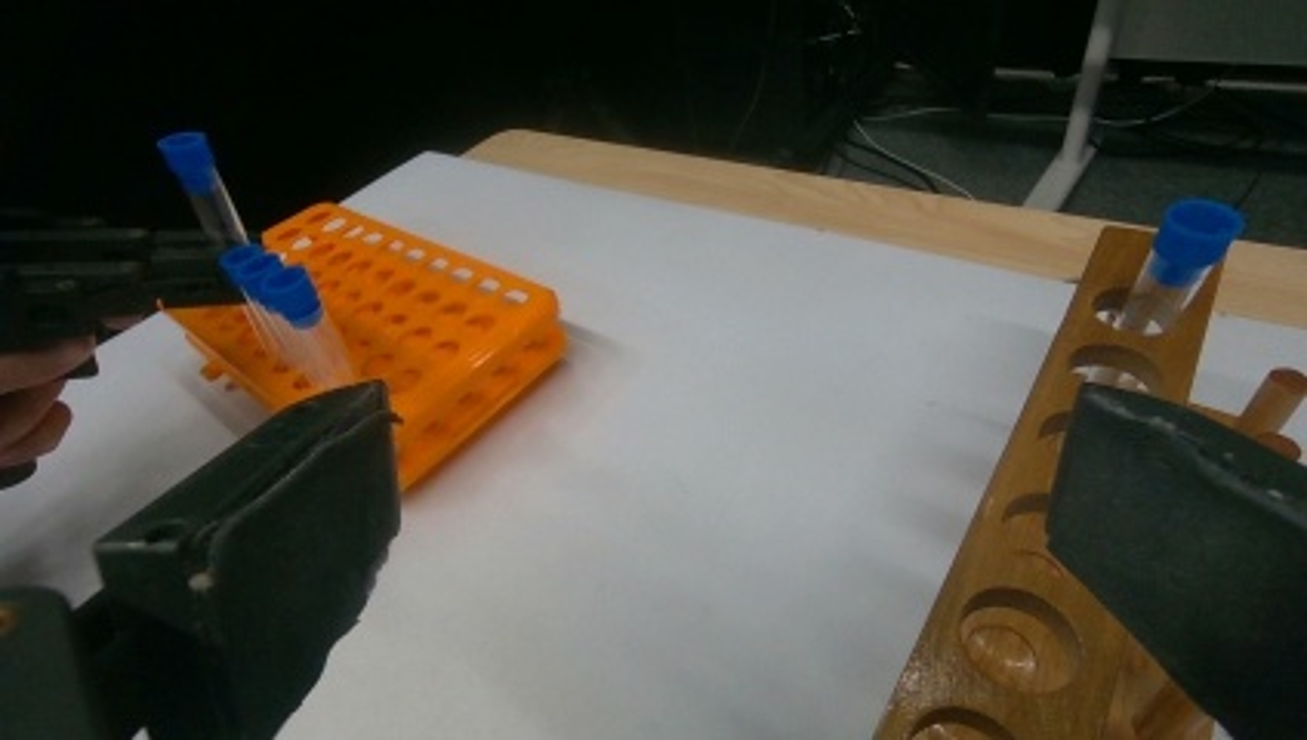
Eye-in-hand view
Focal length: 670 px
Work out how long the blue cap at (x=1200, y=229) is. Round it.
1 inch.
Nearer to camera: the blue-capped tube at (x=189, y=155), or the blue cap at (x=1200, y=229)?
The blue cap.
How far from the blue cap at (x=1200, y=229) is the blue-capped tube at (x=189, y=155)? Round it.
13 inches.
